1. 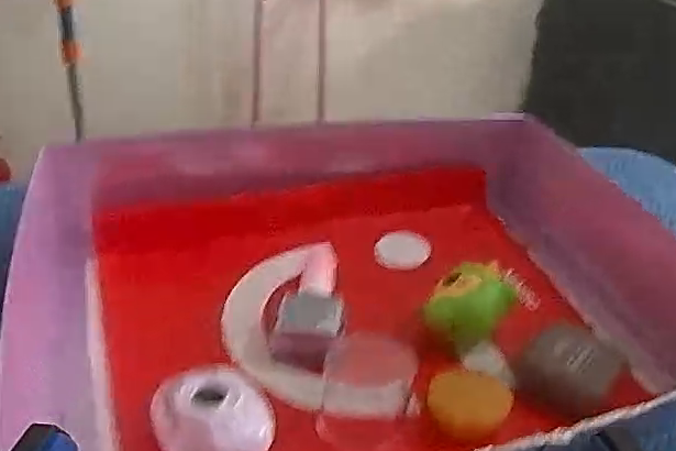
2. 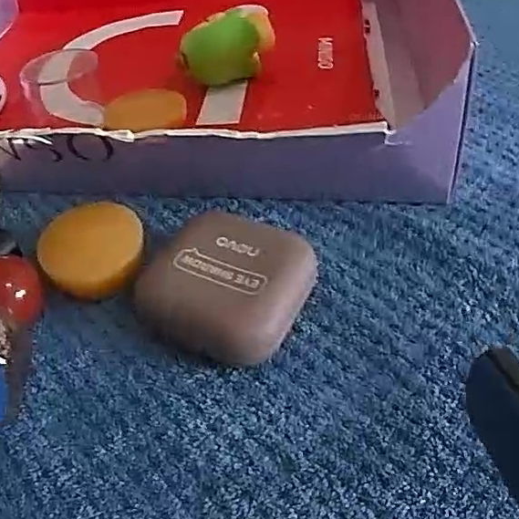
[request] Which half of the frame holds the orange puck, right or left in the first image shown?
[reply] Right.
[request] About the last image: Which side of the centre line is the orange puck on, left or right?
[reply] Left.
